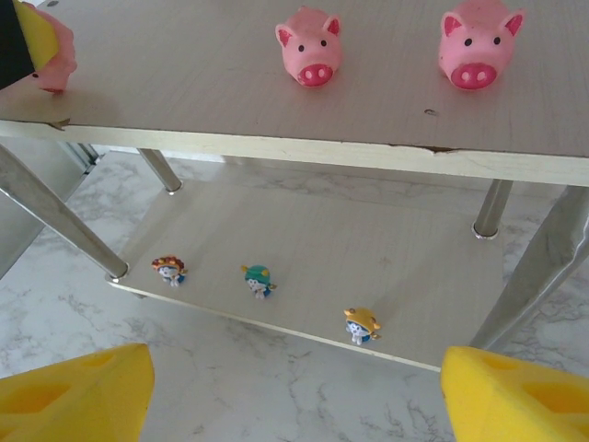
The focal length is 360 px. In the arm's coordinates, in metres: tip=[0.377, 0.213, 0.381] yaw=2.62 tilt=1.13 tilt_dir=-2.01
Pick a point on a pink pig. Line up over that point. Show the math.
Pink pig: pixel (53, 74)
Spot straight below the gripper: (306, 382)
Error right in the picture ≈ -0.158 m
Error up in the picture ≈ 0.187 m
Picture right, in the arm's axes = (cos(yaw), sin(yaw)) = (cos(2.62), sin(2.62)) = (-0.867, 0.498)
Picture up, in the arm's axes = (-sin(yaw), cos(yaw)) = (-0.498, -0.867)
Move = error right × picture right + error up × picture up = -0.158 × (-0.867, 0.498) + 0.187 × (-0.498, -0.867) = (0.044, -0.241) m
Target = tip + move = (0.377, 0.213) + (0.044, -0.241) = (0.421, -0.028) m
Length of the move = √(0.044² + (-0.241)²) = 0.245 m
Already lined up (within 0.02 m)? 0.245 ≥ 0.02, so no
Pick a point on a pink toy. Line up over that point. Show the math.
Pink toy: pixel (307, 37)
Spot straight below the gripper: (306, 382)
Error right in the picture ≈ 0.007 m
Error up in the picture ≈ 0.152 m
Picture right, in the arm's axes = (cos(yaw), sin(yaw)) = (cos(2.62), sin(2.62)) = (-0.867, 0.498)
Picture up, in the arm's axes = (-sin(yaw), cos(yaw)) = (-0.498, -0.867)
Move = error right × picture right + error up × picture up = 0.007 × (-0.867, 0.498) + 0.152 × (-0.498, -0.867) = (-0.082, -0.128) m
Target = tip + move = (0.377, 0.213) + (-0.082, -0.128) = (0.295, 0.085) m
Length of the move = √((-0.082)² + (-0.128)²) = 0.152 m
Already lined up (within 0.02 m)? 0.152 ≥ 0.02, so no
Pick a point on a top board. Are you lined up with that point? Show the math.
Top board: pixel (179, 74)
Spot straight below the gripper: (306, 382)
Error right in the picture ≈ -0.079 m
Error up in the picture ≈ 0.188 m
Picture right, in the arm's axes = (cos(yaw), sin(yaw)) = (cos(2.62), sin(2.62)) = (-0.867, 0.498)
Picture up, in the arm's axes = (-sin(yaw), cos(yaw)) = (-0.498, -0.867)
Move = error right × picture right + error up × picture up = -0.079 × (-0.867, 0.498) + 0.188 × (-0.498, -0.867) = (-0.025, -0.202) m
Target = tip + move = (0.377, 0.213) + (-0.025, -0.202) = (0.352, 0.011) m
Length of the move = √((-0.025)² + (-0.202)²) = 0.204 m
Lined up (within 0.02 m)? 0.204 ≥ 0.02, so no
